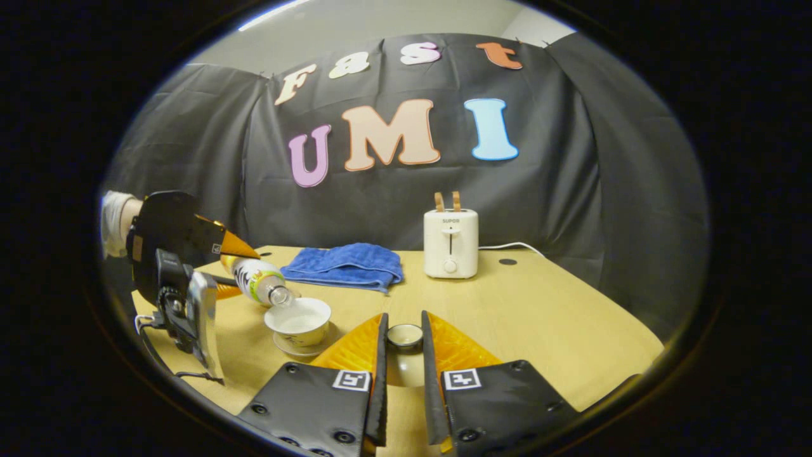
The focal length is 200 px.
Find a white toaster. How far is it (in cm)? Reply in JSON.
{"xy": [449, 226], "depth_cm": 44.9}
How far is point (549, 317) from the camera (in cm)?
26.1
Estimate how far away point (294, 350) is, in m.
0.188
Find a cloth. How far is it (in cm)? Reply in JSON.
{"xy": [359, 265], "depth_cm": 47.9}
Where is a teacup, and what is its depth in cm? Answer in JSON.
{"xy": [297, 321], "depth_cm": 19.9}
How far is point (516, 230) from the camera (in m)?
0.649
